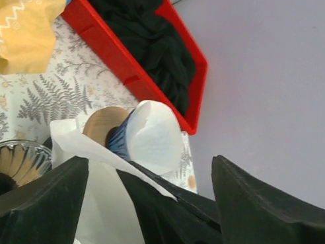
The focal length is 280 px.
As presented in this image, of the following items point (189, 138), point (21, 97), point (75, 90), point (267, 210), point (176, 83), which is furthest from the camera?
point (189, 138)

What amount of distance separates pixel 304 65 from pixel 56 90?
2.048 ft

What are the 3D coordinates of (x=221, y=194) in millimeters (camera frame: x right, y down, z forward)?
(26, 33, 129)

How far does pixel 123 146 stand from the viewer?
338 millimetres

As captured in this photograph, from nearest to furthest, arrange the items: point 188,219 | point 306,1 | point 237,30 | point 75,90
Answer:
point 188,219 → point 75,90 → point 306,1 → point 237,30

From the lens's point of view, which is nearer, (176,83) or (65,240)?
(65,240)

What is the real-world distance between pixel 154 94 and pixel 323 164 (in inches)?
18.50

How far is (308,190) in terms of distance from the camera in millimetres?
748

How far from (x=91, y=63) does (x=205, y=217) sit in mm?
482

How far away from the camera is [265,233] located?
79mm

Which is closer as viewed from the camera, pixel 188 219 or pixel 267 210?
pixel 267 210

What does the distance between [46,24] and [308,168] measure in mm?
698

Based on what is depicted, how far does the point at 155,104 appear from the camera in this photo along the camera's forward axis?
1.161 ft

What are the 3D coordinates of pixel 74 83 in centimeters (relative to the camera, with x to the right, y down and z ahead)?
(-16.8, -7.3, 53.6)

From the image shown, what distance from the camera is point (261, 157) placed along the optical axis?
0.813 metres

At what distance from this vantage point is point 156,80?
2.177ft

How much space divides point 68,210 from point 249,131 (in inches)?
30.55

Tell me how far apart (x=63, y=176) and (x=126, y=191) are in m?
0.095

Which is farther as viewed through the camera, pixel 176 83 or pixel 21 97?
pixel 176 83

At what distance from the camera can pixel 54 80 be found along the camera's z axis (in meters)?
0.501

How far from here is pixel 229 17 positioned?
86.5 cm

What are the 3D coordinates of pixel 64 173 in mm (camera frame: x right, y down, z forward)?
(-39, 20, 111)

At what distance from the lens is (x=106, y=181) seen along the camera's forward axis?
0.200m
